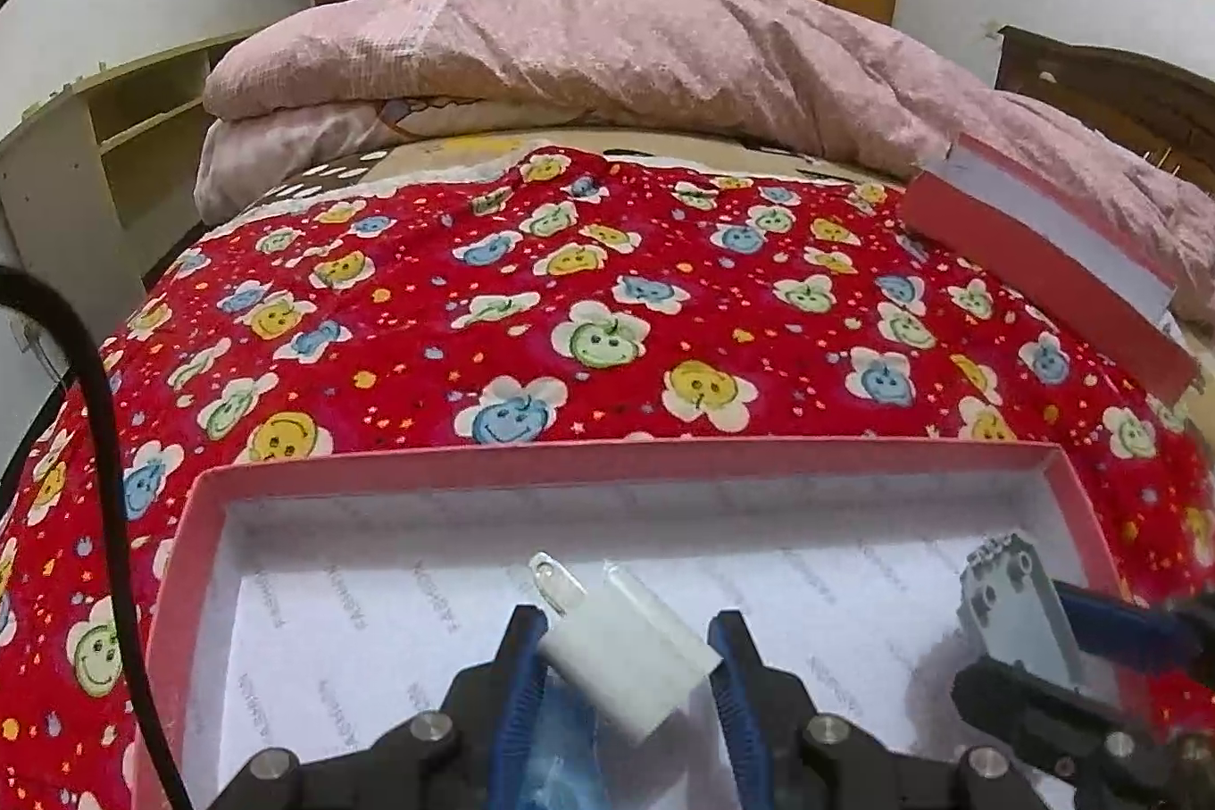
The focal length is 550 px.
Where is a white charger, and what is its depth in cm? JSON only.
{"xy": [618, 645], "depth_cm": 10.1}
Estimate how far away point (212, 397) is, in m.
0.19
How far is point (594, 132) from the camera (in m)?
0.51
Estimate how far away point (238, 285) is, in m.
0.26
